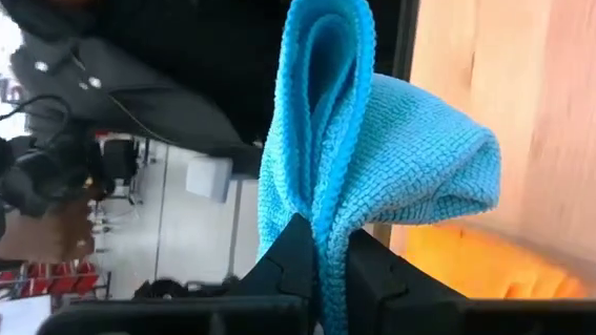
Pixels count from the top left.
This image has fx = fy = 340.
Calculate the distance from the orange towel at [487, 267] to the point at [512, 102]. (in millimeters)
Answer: 117
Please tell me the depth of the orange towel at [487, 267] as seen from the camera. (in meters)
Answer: 0.237
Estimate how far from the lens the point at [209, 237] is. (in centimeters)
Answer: 273.6
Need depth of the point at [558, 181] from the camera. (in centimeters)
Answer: 21.6
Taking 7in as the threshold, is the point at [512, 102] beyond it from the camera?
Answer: Yes
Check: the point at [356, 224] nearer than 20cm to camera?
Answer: Yes
